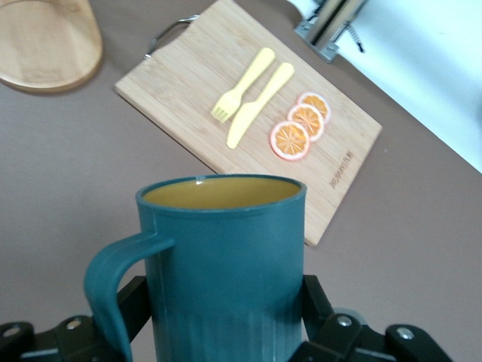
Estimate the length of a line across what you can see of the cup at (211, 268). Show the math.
True span ~ 8.6 cm
Edges: (88, 268), (302, 268)
Span in the image = 302 - 88 = 214 px
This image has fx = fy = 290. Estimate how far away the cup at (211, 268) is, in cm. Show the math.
Depth = focal length * true span / span in the image = 290 * 8.6 / 214 = 11.7 cm
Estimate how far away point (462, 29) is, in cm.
66.4
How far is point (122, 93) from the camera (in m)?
0.368
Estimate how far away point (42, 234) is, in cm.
30.9
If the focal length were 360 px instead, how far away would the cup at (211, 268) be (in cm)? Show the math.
Depth = focal length * true span / span in the image = 360 * 8.6 / 214 = 14.5 cm
